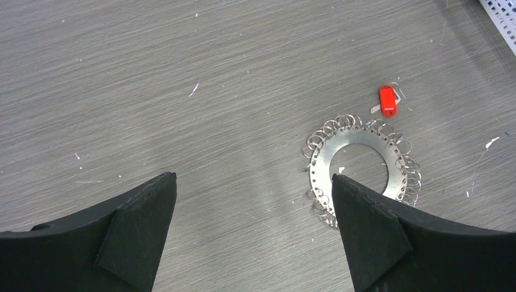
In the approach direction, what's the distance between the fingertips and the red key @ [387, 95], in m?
It's 0.225 m.
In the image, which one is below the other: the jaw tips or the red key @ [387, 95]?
The jaw tips appear below the red key @ [387, 95] in the image.
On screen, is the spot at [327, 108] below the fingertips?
No.
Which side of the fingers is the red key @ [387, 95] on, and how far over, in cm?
Should be 19.5 cm right.
